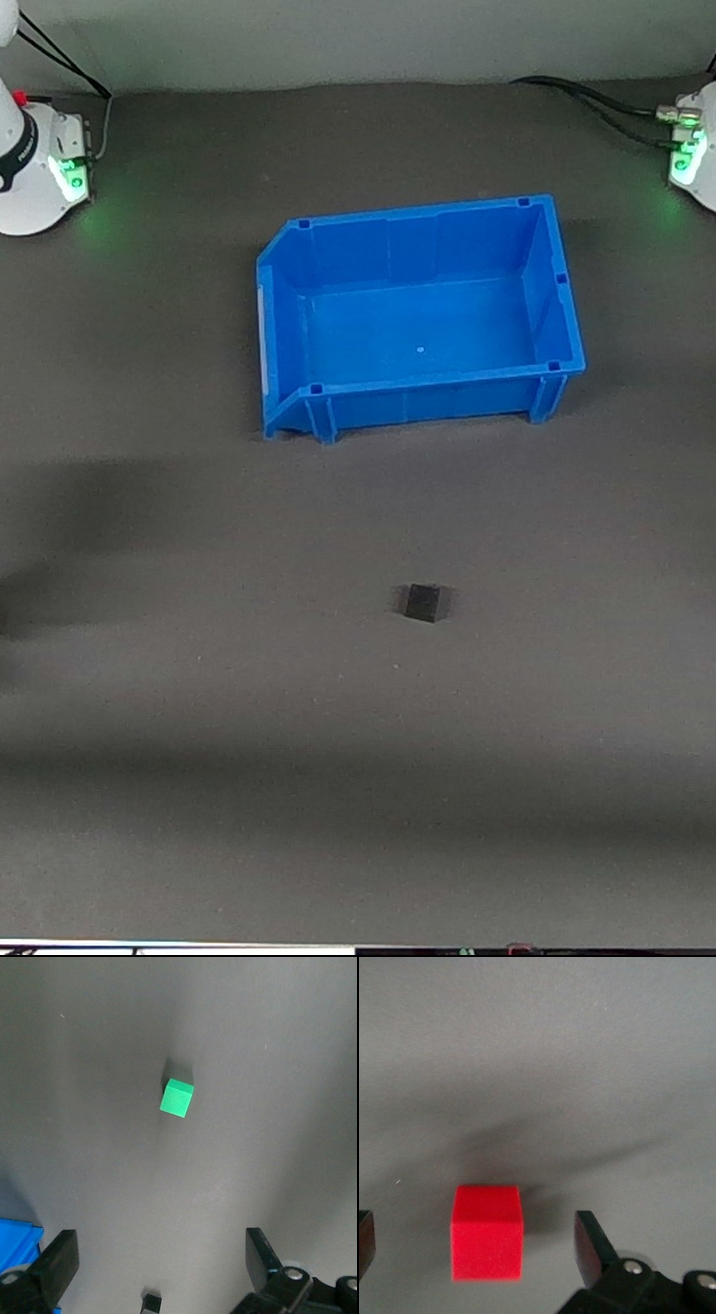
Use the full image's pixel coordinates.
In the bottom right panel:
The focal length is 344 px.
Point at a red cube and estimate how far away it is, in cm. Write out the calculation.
Position in the image: (486, 1232)
Endpoints: (487, 1185), (487, 1280)
Span in pixels = 1280 - 1185 = 95 px
Real span ~ 4.6 cm
Depth = focal length * real span / span in pixels = 344 * 4.6 / 95 = 16.7 cm
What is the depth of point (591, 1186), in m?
0.190
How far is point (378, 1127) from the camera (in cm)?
17.9
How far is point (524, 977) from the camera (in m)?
0.162
